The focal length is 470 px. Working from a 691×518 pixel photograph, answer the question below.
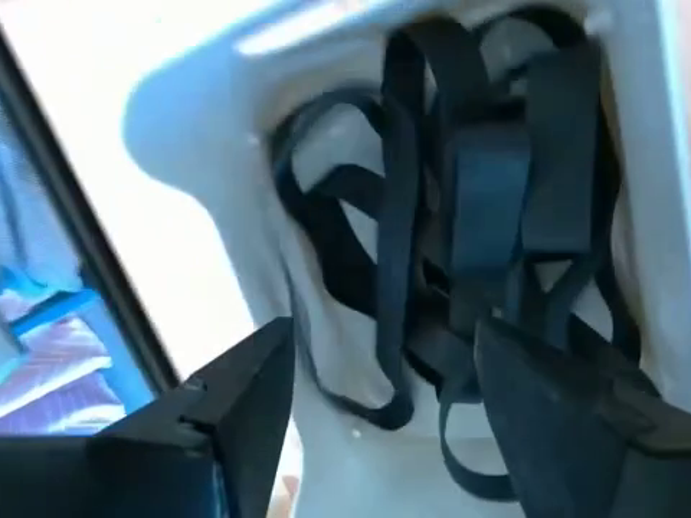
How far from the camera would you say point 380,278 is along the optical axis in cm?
18.2

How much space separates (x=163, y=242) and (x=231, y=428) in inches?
8.83

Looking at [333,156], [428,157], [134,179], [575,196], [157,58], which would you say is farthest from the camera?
[134,179]

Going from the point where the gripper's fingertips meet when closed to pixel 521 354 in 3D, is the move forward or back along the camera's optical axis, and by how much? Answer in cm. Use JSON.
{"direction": "back", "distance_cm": 2.2}

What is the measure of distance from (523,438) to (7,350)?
1.761ft

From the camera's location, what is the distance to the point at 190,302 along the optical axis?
0.906 feet

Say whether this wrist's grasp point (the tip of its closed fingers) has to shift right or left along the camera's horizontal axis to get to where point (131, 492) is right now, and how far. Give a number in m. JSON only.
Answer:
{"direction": "left", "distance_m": 0.029}

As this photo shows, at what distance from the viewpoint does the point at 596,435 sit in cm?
6.6

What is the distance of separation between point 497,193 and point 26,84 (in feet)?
0.88

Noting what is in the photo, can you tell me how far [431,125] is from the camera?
15.6cm

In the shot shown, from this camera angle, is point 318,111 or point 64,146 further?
point 64,146

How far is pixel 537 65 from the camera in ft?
0.44

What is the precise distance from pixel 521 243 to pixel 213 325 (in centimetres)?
19.1

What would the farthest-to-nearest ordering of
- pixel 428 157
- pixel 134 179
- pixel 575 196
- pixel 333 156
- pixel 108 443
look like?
pixel 134 179
pixel 333 156
pixel 428 157
pixel 575 196
pixel 108 443

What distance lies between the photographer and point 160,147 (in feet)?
0.47

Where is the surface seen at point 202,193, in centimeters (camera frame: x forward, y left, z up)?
(15.7, 4.8, 2.2)

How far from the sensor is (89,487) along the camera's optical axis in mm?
35

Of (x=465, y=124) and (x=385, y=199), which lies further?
(x=385, y=199)

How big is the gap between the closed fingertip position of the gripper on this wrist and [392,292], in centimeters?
7.3

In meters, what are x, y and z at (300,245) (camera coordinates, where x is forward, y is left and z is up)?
(0.197, 0.019, 0.006)

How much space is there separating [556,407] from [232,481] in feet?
0.17

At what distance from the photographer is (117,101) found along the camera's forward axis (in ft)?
0.78

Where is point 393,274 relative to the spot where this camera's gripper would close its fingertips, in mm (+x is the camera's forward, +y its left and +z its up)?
(69, -8, 12)

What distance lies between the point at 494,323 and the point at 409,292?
0.08m

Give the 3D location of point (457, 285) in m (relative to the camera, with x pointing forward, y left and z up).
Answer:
(0.157, -0.037, -0.009)

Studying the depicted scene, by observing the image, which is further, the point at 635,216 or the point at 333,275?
the point at 333,275

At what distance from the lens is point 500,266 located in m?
0.15
